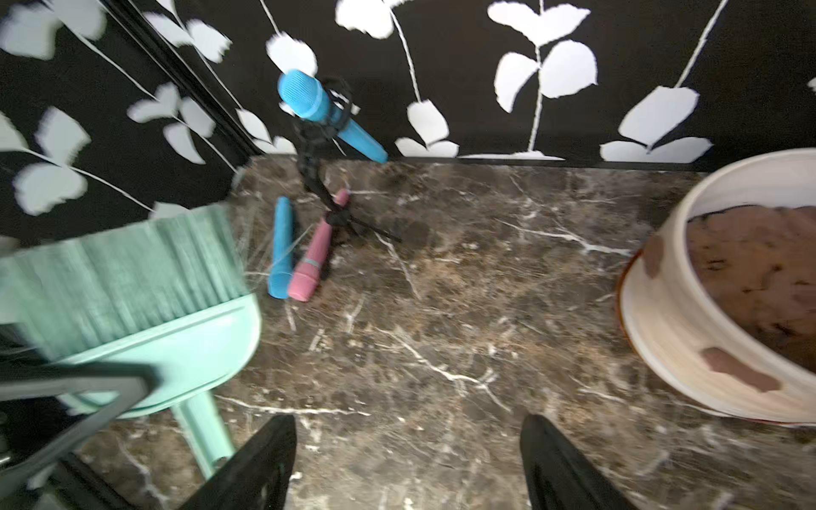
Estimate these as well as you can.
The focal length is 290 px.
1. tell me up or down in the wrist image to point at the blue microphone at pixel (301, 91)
Go up.
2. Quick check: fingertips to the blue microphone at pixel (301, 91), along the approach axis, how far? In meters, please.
0.345 meters.
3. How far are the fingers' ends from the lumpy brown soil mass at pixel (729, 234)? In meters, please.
Looks like 0.393 meters.
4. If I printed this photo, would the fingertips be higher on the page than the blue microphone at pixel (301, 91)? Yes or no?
No.
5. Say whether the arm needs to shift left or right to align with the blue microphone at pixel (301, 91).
Hmm, left.
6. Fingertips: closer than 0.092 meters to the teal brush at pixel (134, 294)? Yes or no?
no
